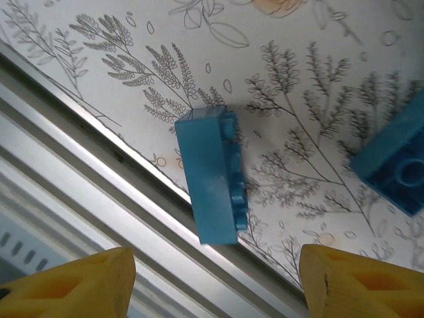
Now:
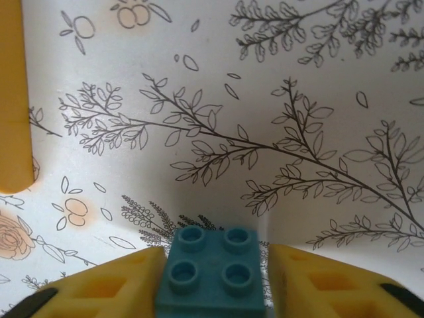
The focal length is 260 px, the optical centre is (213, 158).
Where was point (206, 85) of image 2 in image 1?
out of view
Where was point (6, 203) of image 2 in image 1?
out of view
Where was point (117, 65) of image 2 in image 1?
out of view
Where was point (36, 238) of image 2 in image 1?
out of view
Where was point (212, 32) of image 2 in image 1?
out of view
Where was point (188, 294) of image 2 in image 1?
moved
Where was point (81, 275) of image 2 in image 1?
on the gripper
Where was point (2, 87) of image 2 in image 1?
out of view
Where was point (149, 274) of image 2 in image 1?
on the gripper
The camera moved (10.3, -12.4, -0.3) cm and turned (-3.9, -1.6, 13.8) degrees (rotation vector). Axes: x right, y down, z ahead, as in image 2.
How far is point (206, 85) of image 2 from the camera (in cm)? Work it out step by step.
Same point in image 1: out of view, so can't triangulate
Estimated depth ≈ 7.5 cm
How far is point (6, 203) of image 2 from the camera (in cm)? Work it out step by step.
Same point in image 1: out of view, so can't triangulate
Estimated depth ≈ 10.1 cm
